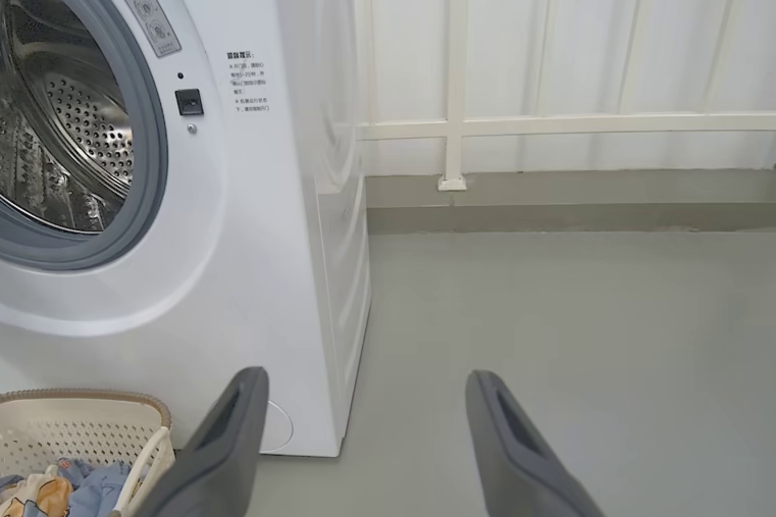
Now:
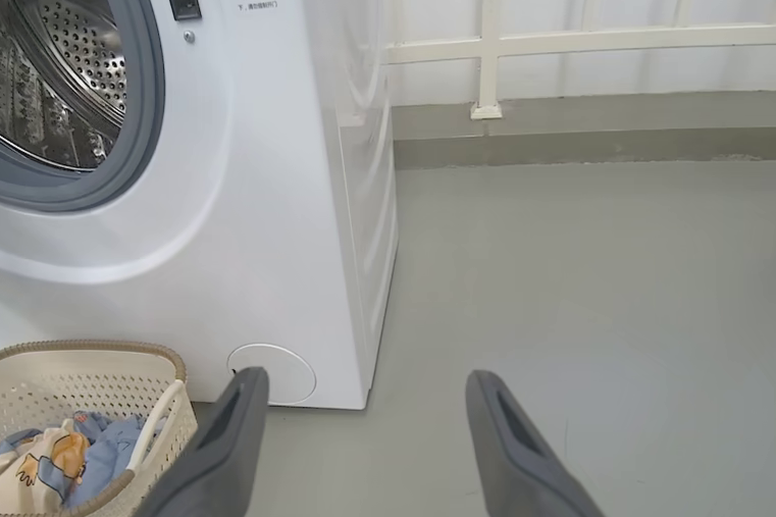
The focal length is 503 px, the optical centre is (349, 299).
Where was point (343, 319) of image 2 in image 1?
[318, 372]
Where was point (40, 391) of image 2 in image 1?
[25, 438]
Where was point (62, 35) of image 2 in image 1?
[65, 108]
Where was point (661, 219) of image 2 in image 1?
[610, 284]
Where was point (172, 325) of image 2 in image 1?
[159, 376]
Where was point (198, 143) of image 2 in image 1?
[194, 214]
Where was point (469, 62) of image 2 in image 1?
[436, 140]
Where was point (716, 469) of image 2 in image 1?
[657, 512]
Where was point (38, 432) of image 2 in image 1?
[21, 479]
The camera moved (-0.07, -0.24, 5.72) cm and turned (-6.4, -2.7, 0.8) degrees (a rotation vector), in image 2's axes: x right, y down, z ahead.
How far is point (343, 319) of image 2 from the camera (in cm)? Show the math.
In image 1: (318, 372)
Lens distortion: small
With the camera's turn undone = (318, 372) rotated by (6.4, 2.7, -0.8) degrees = (343, 315)
Shift in y = 315 - 319 = -4 px, too small to triangulate
Depth ~ 50.4 cm
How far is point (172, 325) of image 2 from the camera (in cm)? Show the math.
In image 1: (159, 376)
Lens distortion: small
With the camera's turn undone = (159, 376) rotated by (6.4, 2.7, -0.8) degrees = (188, 321)
Shift in x = 188 - 172 = 16 px
Pixels from centre = 188 - 349 = -161 px
Depth = (focal length * move right - pixels from centre * move ahead) / shift = (503 * (-0.07) - (-161) * 5.72) / 16 = (-35.21 - (-920.92)) / 16 = 885.71 / 16 = 55.4 cm
